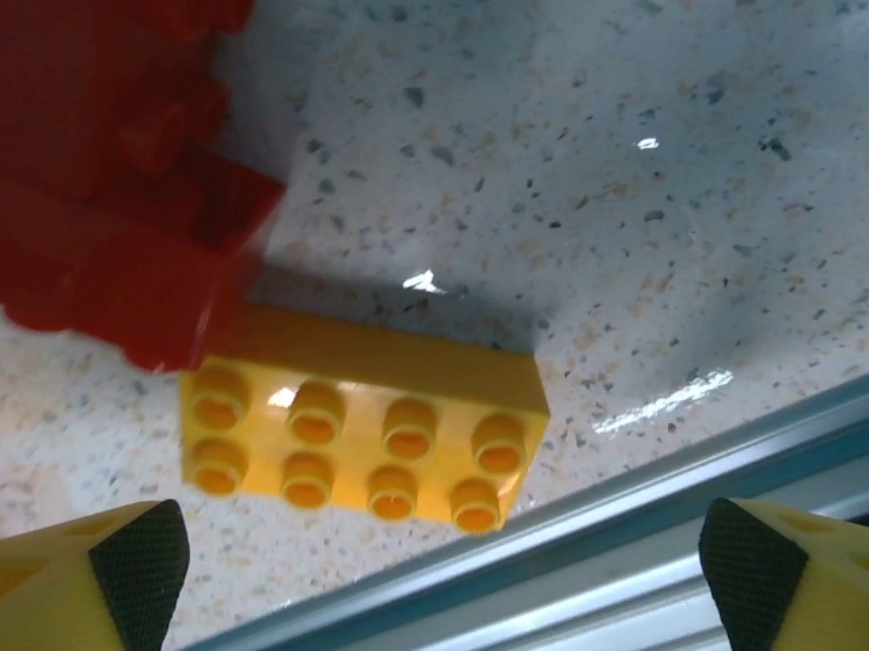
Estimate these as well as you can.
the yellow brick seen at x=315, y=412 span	6 cm.
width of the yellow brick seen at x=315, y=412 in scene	4 cm.
